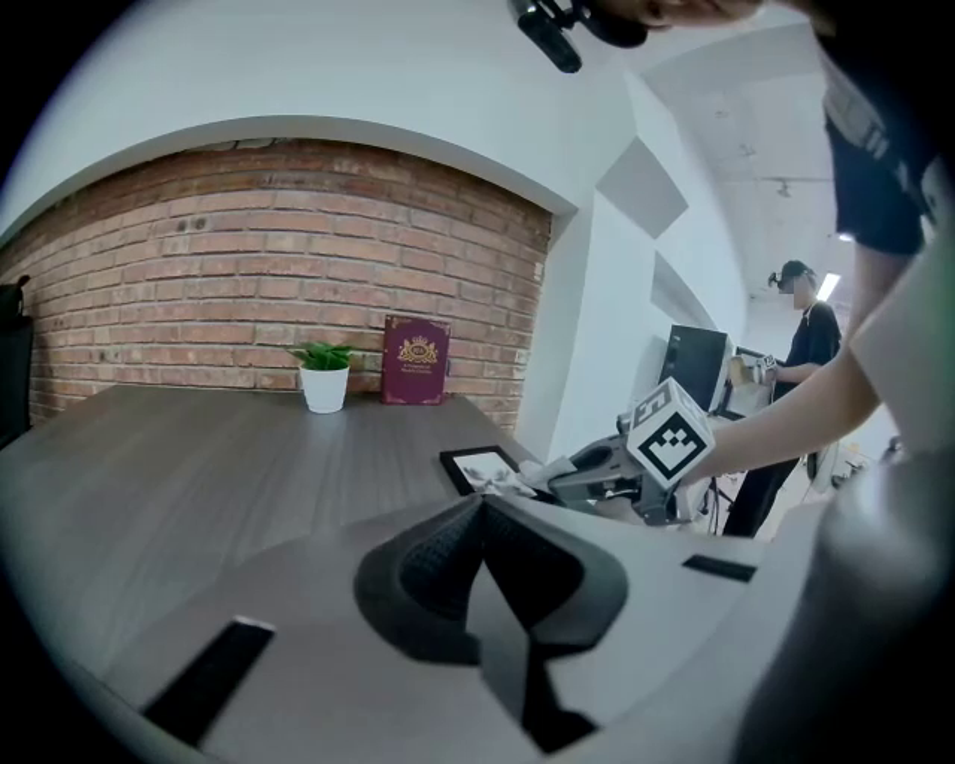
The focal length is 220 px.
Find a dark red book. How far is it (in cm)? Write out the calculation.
Pixel: (418, 361)
Edges: (382, 359), (446, 363)
Size in pixels = sqrt((446 - 382)^2 + (363 - 359)^2) = 64 px
Real size: about 16.2 cm
Depth = focal length * real size / size in pixels = 220 * 16.2 / 64 = 55.7 cm
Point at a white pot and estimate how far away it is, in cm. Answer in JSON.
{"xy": [323, 379], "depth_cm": 40.9}
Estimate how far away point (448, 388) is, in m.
0.708
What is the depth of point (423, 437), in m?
0.417
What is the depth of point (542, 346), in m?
0.749
